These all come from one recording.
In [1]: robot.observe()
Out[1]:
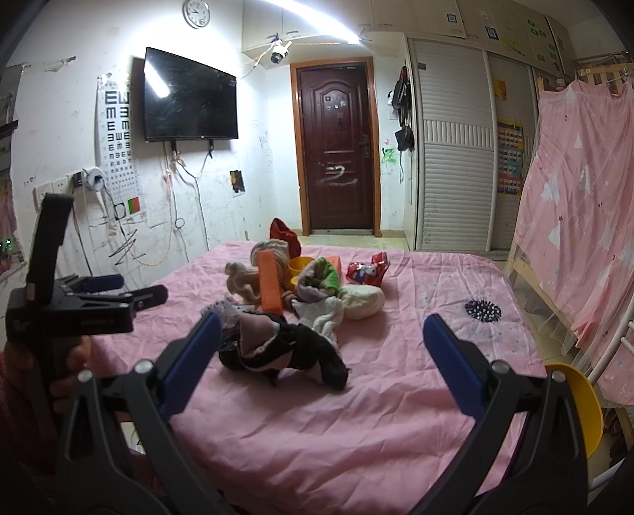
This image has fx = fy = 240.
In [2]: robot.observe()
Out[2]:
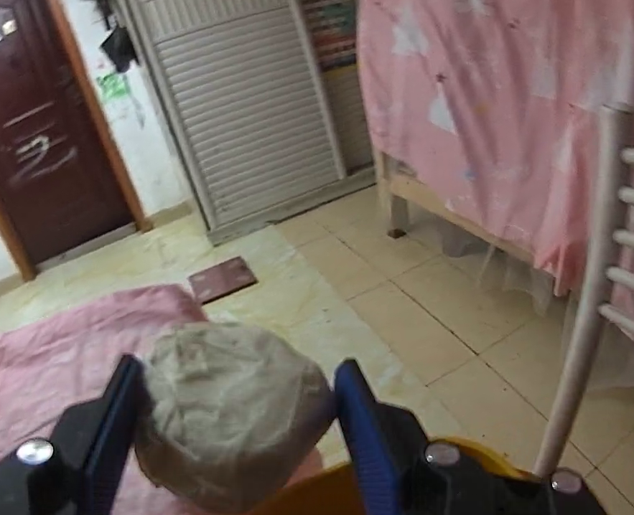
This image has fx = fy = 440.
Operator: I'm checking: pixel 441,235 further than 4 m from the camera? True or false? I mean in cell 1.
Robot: false
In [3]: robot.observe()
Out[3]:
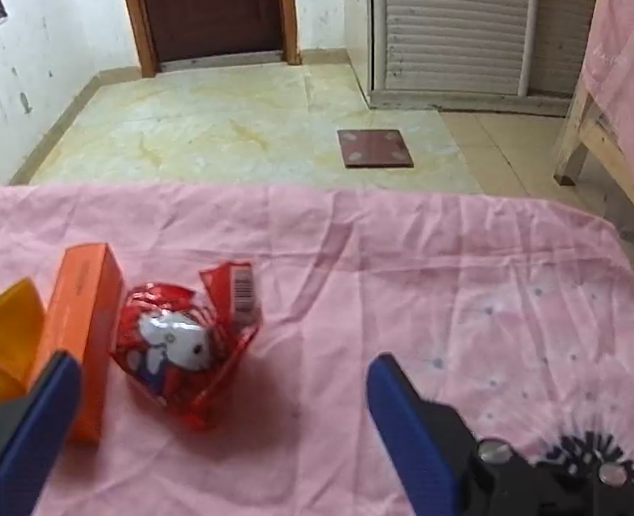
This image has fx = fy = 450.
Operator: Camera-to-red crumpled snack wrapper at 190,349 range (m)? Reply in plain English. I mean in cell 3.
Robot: Close to 0.15 m.
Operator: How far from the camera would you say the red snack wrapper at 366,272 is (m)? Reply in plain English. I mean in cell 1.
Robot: The red snack wrapper at 366,272 sits about 0.33 m away.
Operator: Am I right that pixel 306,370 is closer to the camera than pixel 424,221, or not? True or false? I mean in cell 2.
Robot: true
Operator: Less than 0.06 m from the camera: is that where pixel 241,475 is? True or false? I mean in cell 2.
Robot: false
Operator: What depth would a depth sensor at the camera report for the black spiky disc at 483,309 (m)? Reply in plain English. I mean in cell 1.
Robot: 0.26 m, roughly.
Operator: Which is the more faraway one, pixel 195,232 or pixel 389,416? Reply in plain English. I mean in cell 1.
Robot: Probably pixel 195,232.
